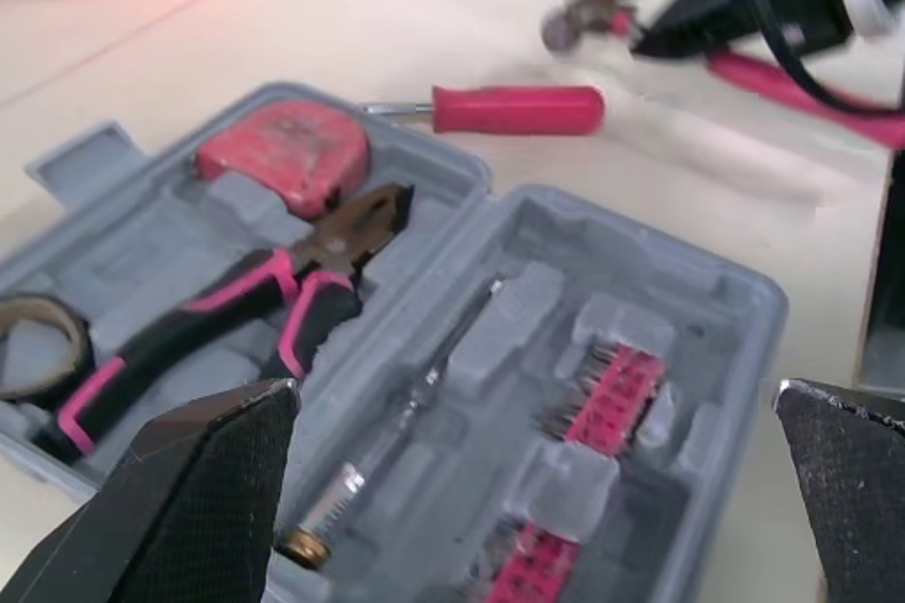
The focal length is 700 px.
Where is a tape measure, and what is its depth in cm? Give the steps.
Pixel: (284, 150)
Endpoints: (229, 126), (362, 179)
Span in pixels = √((362 - 229)² + (179 - 126)²) = 143 px
Real span ≈ 6.1 cm
Distance from the camera = focal length · real span / span in pixels = 700 · 6.1 / 143 = 29.9 cm
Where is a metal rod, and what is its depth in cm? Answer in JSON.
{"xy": [411, 414], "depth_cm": 22.5}
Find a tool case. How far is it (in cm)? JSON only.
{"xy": [743, 305], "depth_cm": 27.5}
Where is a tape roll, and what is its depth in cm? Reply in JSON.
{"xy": [13, 346], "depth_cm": 21.9}
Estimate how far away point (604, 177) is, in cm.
33.6
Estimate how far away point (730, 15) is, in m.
0.308
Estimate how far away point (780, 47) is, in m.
0.281
